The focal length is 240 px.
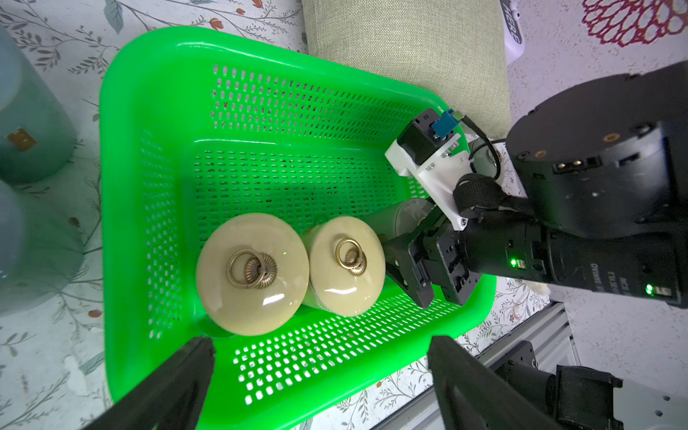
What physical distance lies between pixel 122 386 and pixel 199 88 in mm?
197

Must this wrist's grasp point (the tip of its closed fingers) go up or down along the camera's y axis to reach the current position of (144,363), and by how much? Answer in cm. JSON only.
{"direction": "down", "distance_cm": 2.6}

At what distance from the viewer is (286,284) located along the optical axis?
0.544 feet

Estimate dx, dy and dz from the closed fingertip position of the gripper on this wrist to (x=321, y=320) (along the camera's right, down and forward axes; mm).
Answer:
(-7, 60, 166)

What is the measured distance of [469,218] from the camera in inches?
7.71

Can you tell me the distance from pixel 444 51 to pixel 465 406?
0.327 m

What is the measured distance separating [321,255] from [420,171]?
9.9 cm

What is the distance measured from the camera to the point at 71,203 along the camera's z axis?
0.640ft

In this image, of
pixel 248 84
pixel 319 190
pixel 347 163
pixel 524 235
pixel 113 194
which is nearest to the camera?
pixel 113 194

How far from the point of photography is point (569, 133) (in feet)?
0.389

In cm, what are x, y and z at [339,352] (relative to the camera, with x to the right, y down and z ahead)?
(1.0, 11.2, 20.6)

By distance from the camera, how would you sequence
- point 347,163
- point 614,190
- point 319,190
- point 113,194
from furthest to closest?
point 347,163, point 319,190, point 113,194, point 614,190

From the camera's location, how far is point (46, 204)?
0.585ft

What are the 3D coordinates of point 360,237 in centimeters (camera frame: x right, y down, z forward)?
(2.8, 2.1, 21.2)

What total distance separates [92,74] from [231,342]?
0.261 metres

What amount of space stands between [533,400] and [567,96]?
0.426 meters

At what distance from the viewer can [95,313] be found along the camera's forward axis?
0.190 metres

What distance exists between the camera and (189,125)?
23.0 cm

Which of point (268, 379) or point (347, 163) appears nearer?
point (268, 379)

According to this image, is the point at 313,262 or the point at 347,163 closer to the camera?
the point at 313,262

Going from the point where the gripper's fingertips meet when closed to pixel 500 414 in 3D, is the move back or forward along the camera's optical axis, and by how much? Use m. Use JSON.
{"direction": "back", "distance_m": 0.034}

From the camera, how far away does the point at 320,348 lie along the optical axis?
0.212 m

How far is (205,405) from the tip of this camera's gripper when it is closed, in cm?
11.4

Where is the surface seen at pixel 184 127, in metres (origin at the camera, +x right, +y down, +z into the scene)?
(-0.135, -0.075, 0.226)

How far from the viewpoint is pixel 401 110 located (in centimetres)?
29.7

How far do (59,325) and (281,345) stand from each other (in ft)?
0.549

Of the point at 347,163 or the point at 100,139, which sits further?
the point at 347,163
